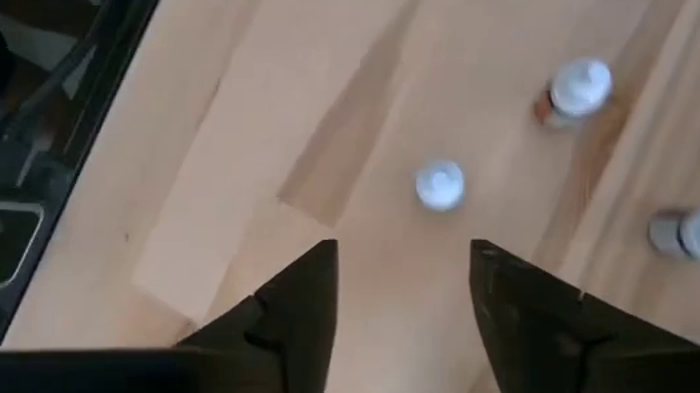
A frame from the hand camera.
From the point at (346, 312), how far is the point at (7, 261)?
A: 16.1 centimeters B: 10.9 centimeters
A
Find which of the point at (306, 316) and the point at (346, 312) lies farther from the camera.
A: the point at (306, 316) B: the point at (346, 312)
B
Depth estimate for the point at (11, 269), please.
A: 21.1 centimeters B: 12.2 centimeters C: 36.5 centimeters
A
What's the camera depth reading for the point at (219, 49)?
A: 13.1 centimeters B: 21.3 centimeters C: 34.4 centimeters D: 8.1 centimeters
B
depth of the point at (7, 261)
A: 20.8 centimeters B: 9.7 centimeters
A
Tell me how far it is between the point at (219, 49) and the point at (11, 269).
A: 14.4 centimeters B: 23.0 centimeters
A
